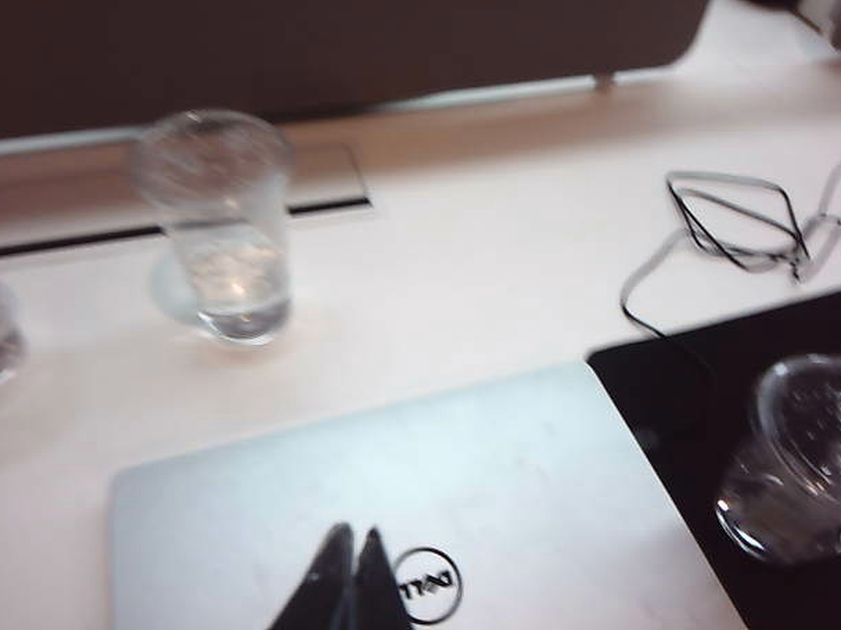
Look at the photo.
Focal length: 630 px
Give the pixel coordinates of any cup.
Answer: (789, 456)
